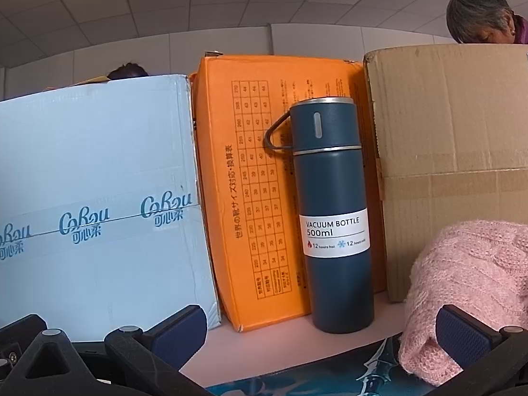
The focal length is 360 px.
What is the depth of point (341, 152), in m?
0.30
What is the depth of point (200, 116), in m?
0.32
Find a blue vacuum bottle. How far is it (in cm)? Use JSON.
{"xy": [326, 149], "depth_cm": 29.6}
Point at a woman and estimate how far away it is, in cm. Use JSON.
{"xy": [488, 22], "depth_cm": 67.0}
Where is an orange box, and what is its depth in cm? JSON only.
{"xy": [241, 95], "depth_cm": 32.6}
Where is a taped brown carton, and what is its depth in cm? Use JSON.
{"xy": [522, 133], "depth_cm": 31.5}
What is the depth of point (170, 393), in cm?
6.2
